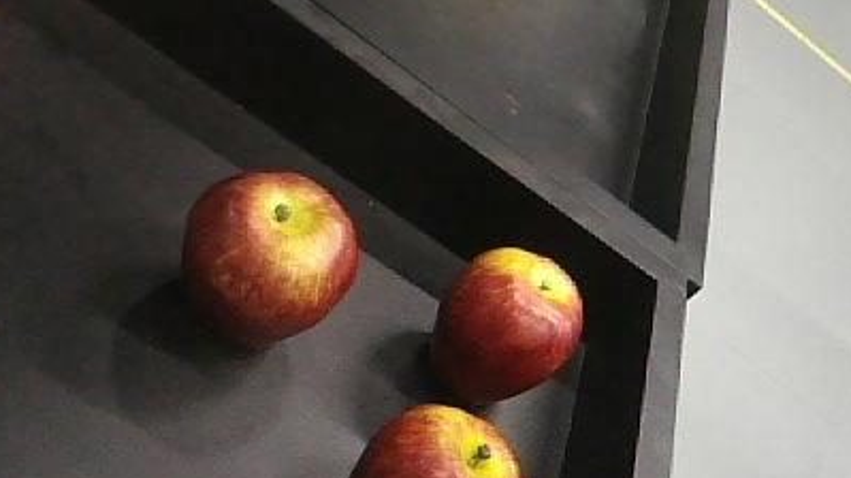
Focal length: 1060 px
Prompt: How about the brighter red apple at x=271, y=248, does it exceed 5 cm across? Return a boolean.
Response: True

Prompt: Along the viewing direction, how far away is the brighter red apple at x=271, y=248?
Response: The brighter red apple at x=271, y=248 lies at roughly 47.1 cm from the camera.

